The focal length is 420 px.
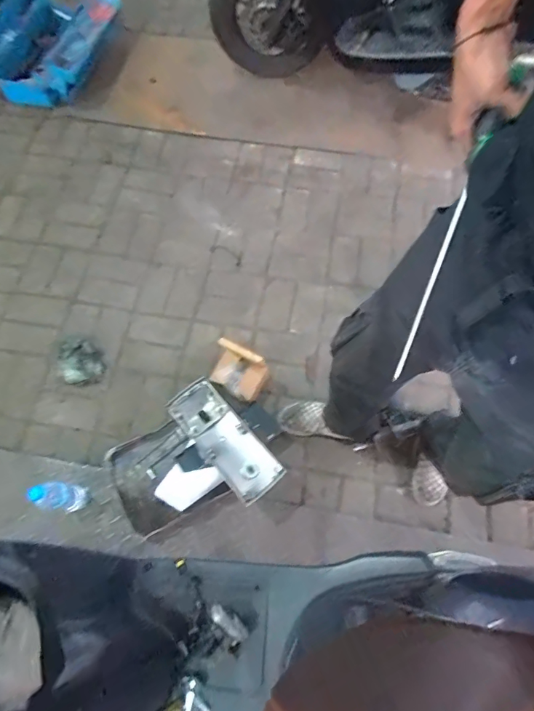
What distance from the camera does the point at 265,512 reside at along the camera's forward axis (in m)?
1.208

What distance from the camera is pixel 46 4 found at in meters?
1.985

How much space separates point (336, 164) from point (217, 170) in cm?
48.0

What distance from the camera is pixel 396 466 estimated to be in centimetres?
125.2

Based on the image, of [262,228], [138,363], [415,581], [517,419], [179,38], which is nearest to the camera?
[517,419]

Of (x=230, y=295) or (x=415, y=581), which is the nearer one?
(x=415, y=581)

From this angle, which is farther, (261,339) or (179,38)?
(179,38)

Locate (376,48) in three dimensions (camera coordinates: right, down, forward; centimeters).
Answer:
(39.5, -110.8, 151.9)

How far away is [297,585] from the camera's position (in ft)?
2.723

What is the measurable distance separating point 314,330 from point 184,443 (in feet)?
1.813

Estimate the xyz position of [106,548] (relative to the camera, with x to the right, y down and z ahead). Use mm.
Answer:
(-439, 529, 1154)

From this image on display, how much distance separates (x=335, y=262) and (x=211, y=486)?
925mm

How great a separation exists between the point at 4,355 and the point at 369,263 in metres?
1.309

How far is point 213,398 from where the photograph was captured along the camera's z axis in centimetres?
122.9

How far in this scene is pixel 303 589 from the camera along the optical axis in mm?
819

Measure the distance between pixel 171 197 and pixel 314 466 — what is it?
3.793 ft

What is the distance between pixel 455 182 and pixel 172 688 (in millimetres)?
1761

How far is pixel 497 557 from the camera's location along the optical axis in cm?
114.2

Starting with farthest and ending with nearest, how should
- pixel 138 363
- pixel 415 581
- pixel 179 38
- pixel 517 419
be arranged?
pixel 179 38 → pixel 138 363 → pixel 415 581 → pixel 517 419

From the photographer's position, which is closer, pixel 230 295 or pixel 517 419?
pixel 517 419

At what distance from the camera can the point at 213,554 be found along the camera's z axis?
1149 millimetres

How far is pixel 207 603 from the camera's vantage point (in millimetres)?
847

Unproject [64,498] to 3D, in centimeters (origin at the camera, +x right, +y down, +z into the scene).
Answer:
(-52.4, 36.9, 108.9)
